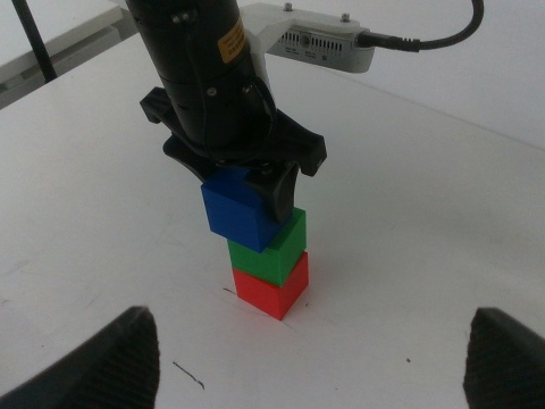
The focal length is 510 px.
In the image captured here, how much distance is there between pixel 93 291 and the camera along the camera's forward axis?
0.514 meters

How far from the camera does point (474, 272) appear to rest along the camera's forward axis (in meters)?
0.507

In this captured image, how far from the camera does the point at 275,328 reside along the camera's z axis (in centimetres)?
47.6

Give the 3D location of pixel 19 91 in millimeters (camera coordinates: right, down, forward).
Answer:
(-387, -173, 804)

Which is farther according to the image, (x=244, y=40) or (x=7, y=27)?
(x=7, y=27)

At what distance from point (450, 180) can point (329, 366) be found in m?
0.271

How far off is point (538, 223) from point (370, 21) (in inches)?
12.56

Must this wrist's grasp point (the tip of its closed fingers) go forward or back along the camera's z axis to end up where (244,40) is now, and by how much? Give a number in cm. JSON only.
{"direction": "forward", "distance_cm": 16.9}

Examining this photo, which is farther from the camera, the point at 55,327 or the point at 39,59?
the point at 39,59

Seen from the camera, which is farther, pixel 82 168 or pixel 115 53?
pixel 115 53

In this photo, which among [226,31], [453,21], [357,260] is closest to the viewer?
[226,31]

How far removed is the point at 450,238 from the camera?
0.536 m

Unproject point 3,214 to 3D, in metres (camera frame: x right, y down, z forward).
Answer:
(-0.301, 0.011, 0.589)

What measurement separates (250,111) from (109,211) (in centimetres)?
32.5

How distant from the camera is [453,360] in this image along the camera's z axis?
17.61 inches

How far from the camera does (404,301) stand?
19.23 inches

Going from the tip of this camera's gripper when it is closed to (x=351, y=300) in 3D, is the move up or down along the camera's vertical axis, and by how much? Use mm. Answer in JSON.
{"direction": "down", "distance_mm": 61}

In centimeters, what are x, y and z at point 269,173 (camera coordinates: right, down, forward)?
(-0.2, -2.1, 34.8)

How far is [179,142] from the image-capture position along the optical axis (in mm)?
368

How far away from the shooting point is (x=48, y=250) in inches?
21.69

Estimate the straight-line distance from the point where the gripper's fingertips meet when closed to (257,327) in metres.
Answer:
0.369

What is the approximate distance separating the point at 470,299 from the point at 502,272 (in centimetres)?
4.9

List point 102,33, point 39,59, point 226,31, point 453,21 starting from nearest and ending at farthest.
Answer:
point 226,31
point 453,21
point 39,59
point 102,33

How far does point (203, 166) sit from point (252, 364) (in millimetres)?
188

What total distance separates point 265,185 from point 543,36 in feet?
1.280

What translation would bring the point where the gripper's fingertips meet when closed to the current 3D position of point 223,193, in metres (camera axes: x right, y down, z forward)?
(-0.045, -0.039, 0.249)

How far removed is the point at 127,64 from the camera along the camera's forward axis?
778 millimetres
